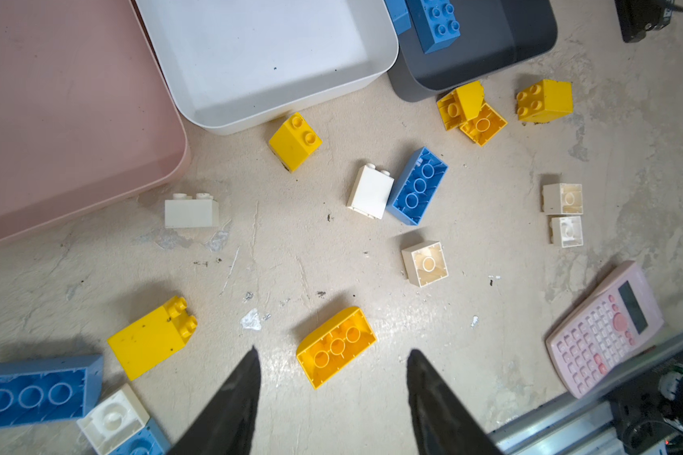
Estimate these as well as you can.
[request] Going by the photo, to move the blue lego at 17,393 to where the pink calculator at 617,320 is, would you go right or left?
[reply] right
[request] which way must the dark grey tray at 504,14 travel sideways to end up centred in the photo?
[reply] left
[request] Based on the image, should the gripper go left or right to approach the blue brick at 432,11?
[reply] right
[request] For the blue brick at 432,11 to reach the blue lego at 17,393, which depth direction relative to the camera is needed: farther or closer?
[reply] closer
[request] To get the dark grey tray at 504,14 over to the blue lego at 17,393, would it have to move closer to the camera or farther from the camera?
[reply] closer
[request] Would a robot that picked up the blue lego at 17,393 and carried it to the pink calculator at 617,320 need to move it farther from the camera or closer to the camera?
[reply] farther
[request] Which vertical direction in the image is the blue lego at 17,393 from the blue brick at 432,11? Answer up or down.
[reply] down
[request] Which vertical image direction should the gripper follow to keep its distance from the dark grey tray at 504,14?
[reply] down
